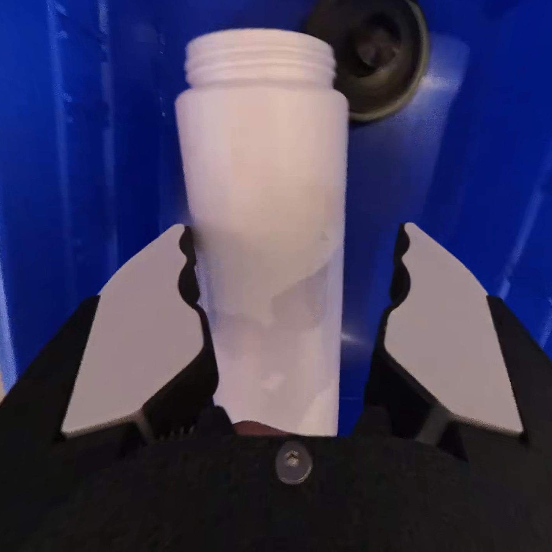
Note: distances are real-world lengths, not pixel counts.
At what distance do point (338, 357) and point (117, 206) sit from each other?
12.5 cm

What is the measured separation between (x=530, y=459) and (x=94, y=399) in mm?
81

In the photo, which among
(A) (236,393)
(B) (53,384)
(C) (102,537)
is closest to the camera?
(C) (102,537)

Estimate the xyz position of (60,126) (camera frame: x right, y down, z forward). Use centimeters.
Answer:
(-6.7, -4.8, 9.9)

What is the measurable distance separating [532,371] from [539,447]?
0.056 feet

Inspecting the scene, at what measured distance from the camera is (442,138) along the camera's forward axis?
172 mm

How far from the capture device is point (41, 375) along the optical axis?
72mm

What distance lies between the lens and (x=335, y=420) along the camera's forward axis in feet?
0.579

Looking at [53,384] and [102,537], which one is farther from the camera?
[53,384]

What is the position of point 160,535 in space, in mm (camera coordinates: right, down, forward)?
(-15, 34, 47)

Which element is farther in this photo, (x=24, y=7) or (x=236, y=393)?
(x=236, y=393)

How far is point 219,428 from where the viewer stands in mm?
61

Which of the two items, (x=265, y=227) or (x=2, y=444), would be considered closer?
(x=2, y=444)

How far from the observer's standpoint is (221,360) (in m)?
0.148

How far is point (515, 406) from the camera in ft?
0.197

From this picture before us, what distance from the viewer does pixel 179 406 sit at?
0.235 ft

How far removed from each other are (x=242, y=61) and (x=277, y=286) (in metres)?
0.081

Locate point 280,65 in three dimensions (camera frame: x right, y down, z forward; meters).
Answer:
(0.002, -0.070, 0.097)

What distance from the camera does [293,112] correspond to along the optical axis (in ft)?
0.325

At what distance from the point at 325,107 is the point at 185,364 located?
0.092 metres

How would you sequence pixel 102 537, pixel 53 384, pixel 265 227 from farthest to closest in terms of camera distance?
pixel 265 227 → pixel 53 384 → pixel 102 537

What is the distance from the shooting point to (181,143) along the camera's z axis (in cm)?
11.8
